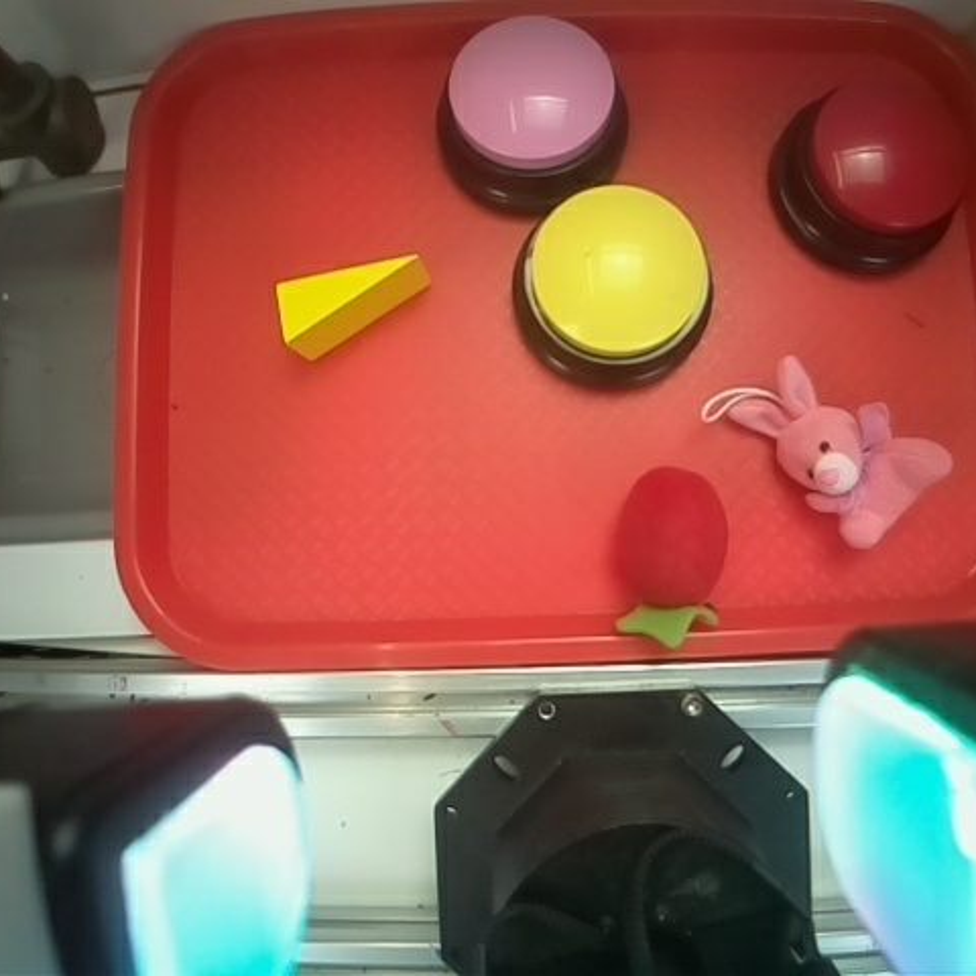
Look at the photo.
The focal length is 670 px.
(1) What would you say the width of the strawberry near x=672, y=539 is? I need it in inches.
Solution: 1.7 in
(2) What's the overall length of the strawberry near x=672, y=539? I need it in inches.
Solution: 2.8 in
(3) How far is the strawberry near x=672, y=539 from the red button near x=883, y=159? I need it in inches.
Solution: 7.3 in
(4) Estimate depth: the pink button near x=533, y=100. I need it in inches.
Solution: 10.6 in
